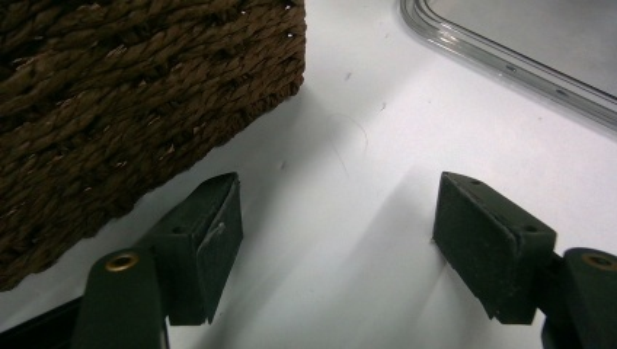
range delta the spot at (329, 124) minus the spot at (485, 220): 5.7 centimeters
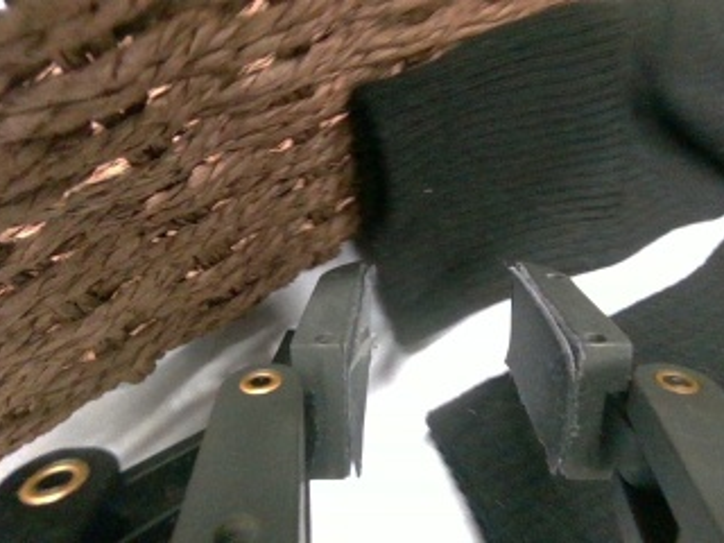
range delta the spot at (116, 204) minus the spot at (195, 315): -3.1 centimeters
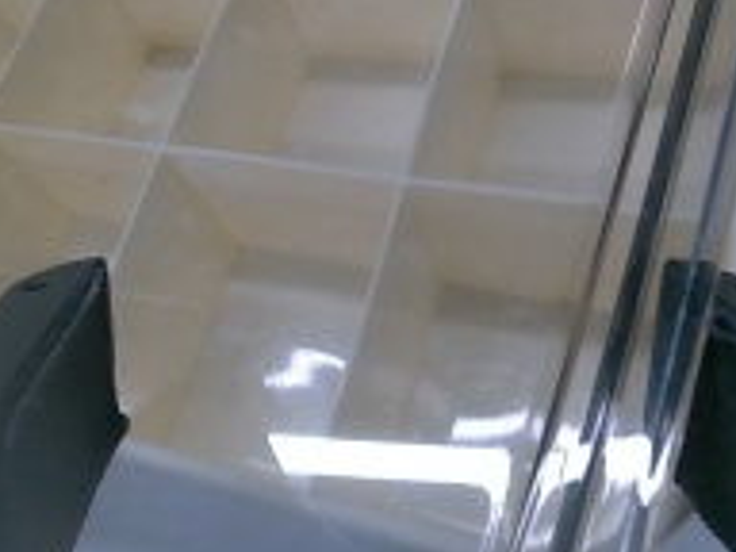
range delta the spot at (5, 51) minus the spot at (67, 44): 4.7 centimeters
